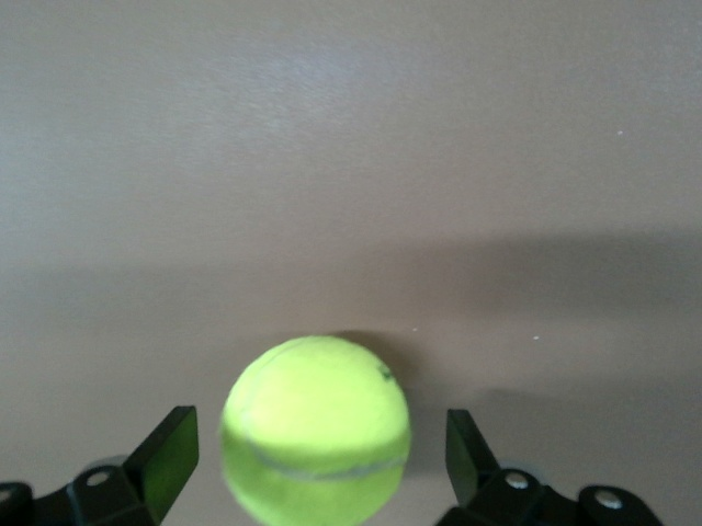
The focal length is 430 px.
**Question:** tool tip to the tennis ball at [316, 431], distance please
1) 1.6 cm
2) 3.3 cm
**Answer:** 2)

